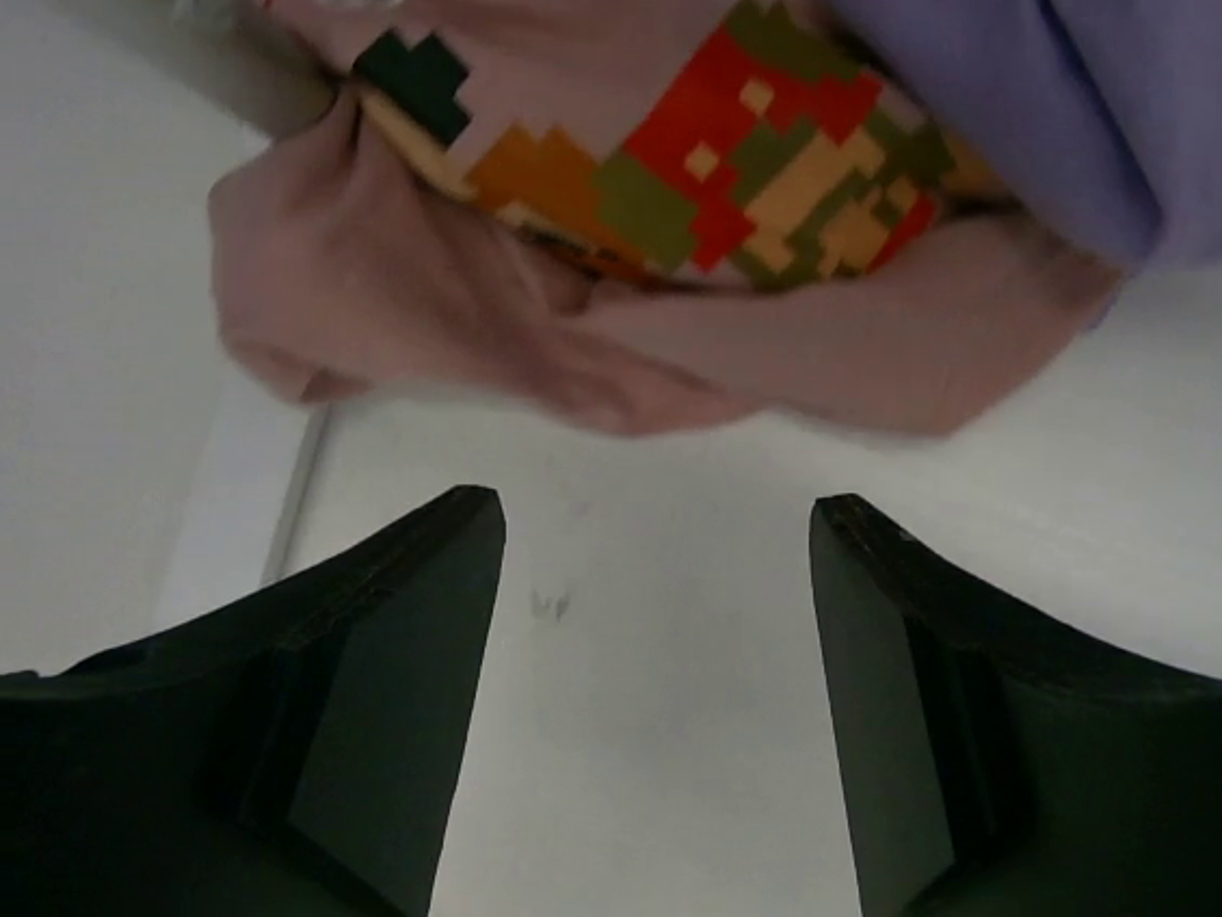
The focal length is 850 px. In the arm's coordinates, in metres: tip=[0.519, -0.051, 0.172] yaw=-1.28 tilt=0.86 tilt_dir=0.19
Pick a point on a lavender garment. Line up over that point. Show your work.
Lavender garment: pixel (1156, 50)
Where the gripper would land: (620, 449)
Error right in the picture ≈ 0.115 m
Error up in the picture ≈ 0.097 m
Picture right, in the arm's axes = (cos(yaw), sin(yaw)) = (cos(-1.28), sin(-1.28)) = (0.287, -0.958)
Picture up, in the arm's axes = (-sin(yaw), cos(yaw)) = (0.958, 0.287)
Move = error right × picture right + error up × picture up = 0.115 × (0.287, -0.958) + 0.097 × (0.958, 0.287) = (0.126, -0.082) m
Goal = tip + move = (0.519, -0.051) + (0.126, -0.082) = (0.645, -0.133) m
Distance to move = √(0.126² + (-0.082)²) = 0.150 m
Lined up already (within 0.02 m)? 0.150 ≥ 0.02, so no
